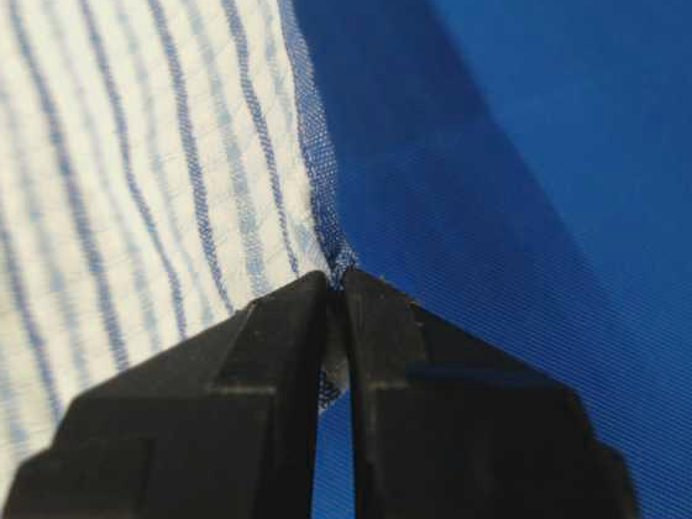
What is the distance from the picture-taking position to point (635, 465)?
0.773 ft

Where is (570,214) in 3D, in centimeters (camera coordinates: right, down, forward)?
(7.7, -1.5, 27.6)

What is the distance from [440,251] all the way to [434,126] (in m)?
0.05

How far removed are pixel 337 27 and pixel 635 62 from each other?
0.11m

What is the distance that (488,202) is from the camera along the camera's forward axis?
0.28m

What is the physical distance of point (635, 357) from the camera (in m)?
0.25

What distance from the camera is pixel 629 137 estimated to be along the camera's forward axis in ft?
0.95

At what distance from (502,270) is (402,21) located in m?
0.11

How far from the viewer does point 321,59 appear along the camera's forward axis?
299mm

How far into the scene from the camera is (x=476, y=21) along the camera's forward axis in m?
0.31

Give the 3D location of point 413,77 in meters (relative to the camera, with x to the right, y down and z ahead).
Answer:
(0.025, -0.067, 0.297)

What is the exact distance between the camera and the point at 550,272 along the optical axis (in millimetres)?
263

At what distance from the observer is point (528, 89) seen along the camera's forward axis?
298 millimetres

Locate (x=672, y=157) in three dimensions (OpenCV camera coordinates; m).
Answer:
(0.117, -0.036, 0.288)

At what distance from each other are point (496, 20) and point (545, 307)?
11.9 centimetres

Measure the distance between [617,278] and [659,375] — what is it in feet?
0.11

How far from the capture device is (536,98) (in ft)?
0.97
